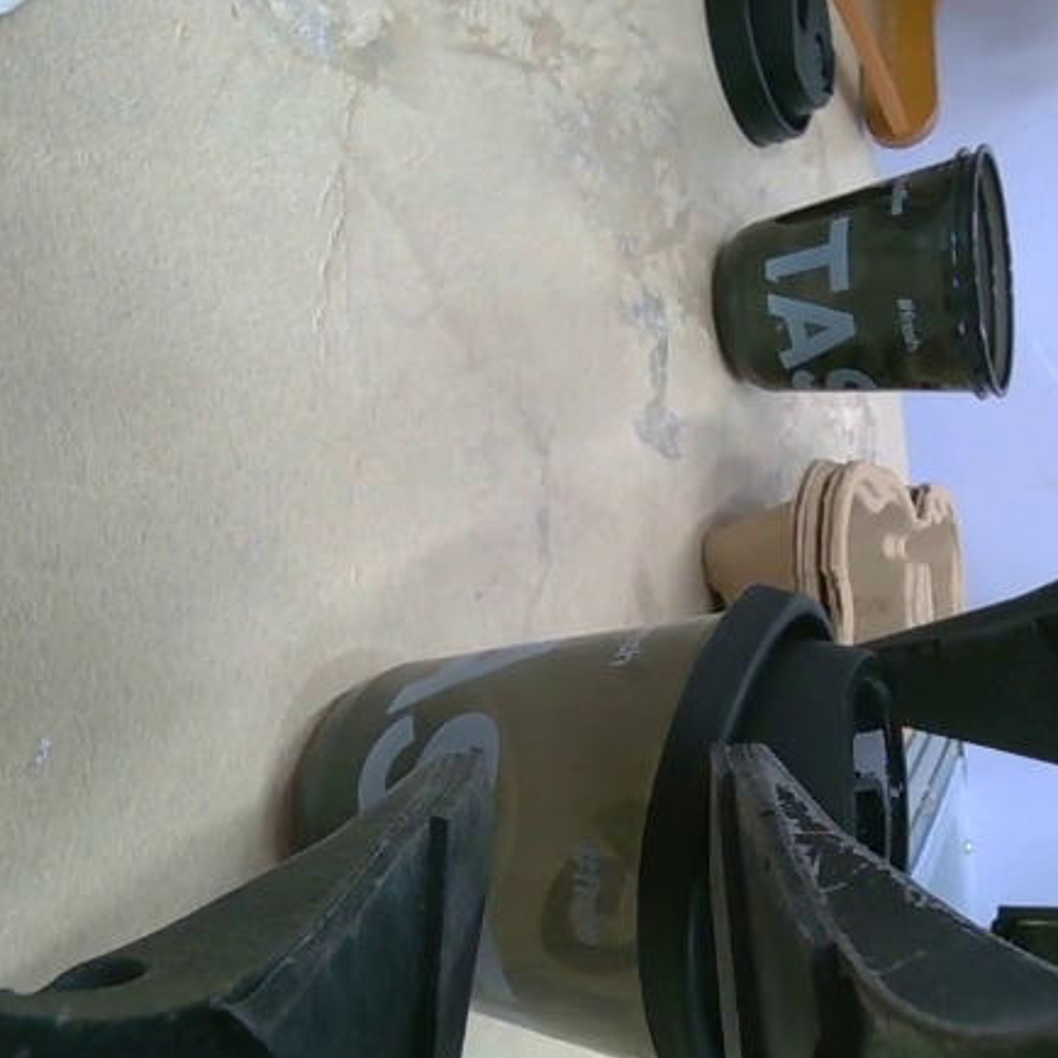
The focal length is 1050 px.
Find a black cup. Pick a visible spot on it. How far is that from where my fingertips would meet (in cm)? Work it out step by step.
Where the fingertips would meet: at (598, 770), depth: about 14.8 cm
Black cup: at (856, 284), depth: about 36.2 cm
Ahead = object depth - fingertip depth = 36.2 - 14.8 = 21.4 cm
Right of the fingertips: about 7.8 cm
Down from the fingertips: about -13.2 cm
Distance = sqrt(ahead^2 + right^2 + down^2) = sqrt(21.4^2 + 7.8^2 + (-13.2)^2) = 26.3 cm
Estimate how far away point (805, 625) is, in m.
0.181
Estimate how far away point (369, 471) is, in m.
0.227
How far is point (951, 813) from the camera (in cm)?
73.3
